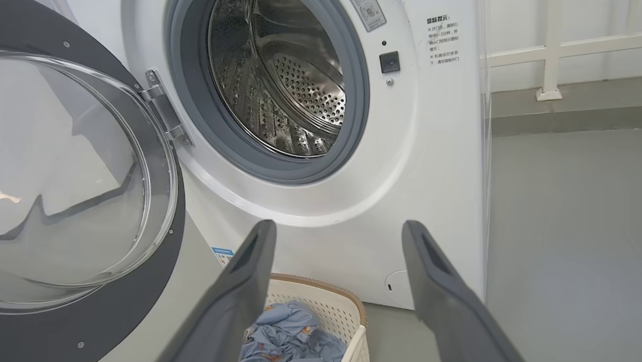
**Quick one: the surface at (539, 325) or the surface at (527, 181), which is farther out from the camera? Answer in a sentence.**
Looking at the surface at (527, 181) and the surface at (539, 325), the one further back is the surface at (527, 181).

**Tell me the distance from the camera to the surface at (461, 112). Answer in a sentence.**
Looking through the camera, the surface at (461, 112) is about 32.8 cm away.

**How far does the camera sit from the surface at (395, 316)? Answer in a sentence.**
The depth of the surface at (395, 316) is 55.3 cm.

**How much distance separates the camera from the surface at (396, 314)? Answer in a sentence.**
The surface at (396, 314) has a depth from the camera of 55.5 cm.

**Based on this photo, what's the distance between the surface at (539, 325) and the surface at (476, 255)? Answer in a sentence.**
A straight line from the surface at (539, 325) to the surface at (476, 255) would be 18.3 cm long.

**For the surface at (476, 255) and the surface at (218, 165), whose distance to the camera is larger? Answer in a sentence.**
Between the surface at (218, 165) and the surface at (476, 255), the one that lies farther from the camera is the surface at (218, 165).

